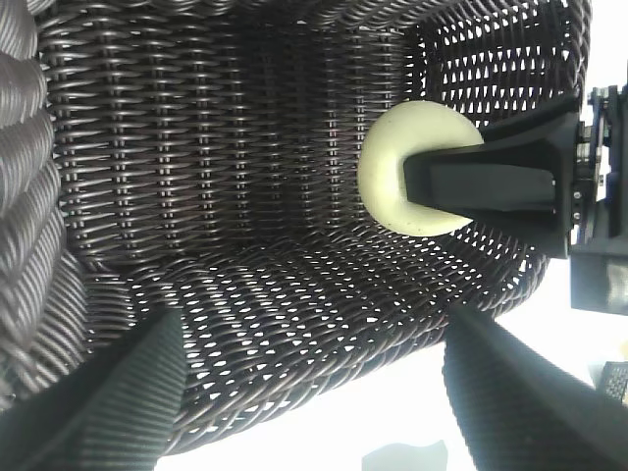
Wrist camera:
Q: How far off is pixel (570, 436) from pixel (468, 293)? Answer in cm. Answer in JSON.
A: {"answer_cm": 21.1}
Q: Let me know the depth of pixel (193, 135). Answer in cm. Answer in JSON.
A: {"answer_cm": 26.6}
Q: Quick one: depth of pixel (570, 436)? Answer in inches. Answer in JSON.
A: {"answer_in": 3.1}
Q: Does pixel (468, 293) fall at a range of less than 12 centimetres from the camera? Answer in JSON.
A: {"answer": false}
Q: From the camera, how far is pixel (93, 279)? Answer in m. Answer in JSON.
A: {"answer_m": 0.247}
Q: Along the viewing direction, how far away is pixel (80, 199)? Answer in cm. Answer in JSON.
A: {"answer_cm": 24.0}
